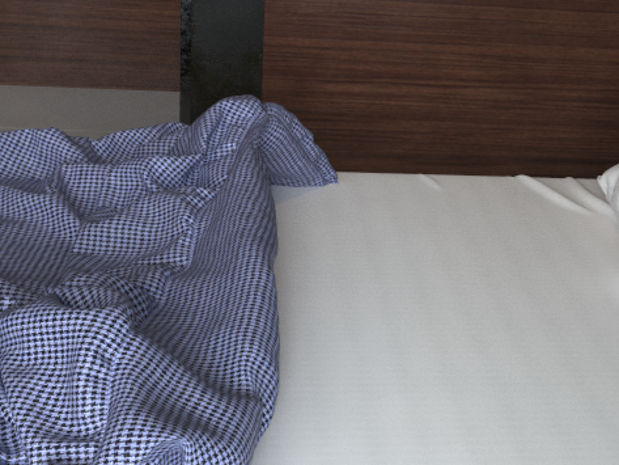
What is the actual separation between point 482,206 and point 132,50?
2.72 meters

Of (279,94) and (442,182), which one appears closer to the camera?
(442,182)

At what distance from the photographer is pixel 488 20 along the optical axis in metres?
3.75

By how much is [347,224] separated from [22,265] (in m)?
0.72

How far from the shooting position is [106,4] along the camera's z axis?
490cm

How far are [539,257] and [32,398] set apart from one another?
118cm

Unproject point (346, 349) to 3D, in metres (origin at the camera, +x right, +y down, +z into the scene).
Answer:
(0.06, 0.19, 1.94)

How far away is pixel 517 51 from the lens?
3.79m

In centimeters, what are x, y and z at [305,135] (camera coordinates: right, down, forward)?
(-1, -22, 263)

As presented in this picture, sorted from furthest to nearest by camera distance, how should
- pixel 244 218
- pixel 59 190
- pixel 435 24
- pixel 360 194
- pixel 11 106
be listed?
pixel 11 106
pixel 435 24
pixel 360 194
pixel 59 190
pixel 244 218

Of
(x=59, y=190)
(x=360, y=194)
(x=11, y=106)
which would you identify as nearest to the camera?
(x=59, y=190)

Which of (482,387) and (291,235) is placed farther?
(291,235)

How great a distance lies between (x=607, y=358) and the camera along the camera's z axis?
1.93 metres

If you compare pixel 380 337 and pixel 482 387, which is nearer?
pixel 482 387

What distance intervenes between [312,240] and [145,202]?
1.28 ft

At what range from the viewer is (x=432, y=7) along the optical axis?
12.2ft

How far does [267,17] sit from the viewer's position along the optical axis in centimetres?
372

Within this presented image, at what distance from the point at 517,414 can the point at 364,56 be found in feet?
7.22

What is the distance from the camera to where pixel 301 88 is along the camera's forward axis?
3807 mm

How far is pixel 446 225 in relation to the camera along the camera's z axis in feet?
8.14

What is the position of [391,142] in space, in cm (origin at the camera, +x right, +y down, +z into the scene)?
(28, -30, 389)

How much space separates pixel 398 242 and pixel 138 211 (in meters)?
0.55

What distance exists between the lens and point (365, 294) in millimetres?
2142
